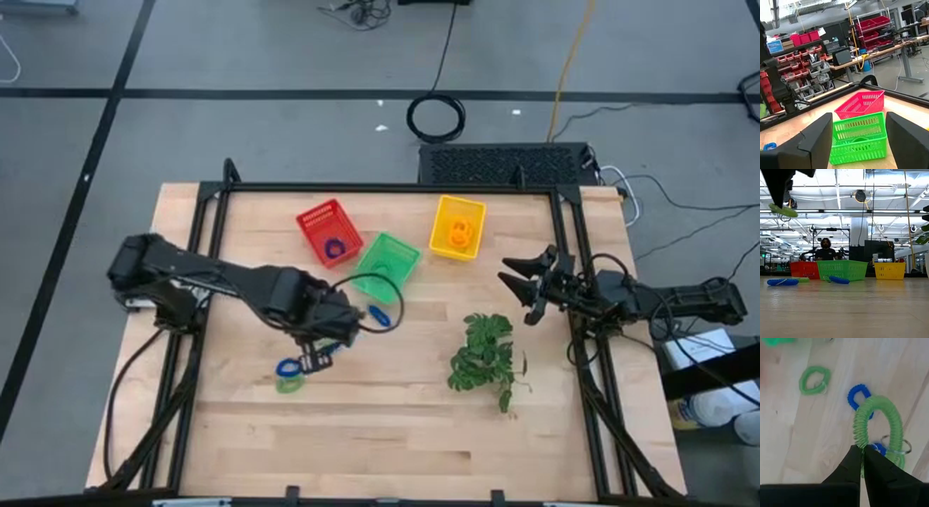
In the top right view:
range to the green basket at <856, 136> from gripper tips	34.2 centimeters
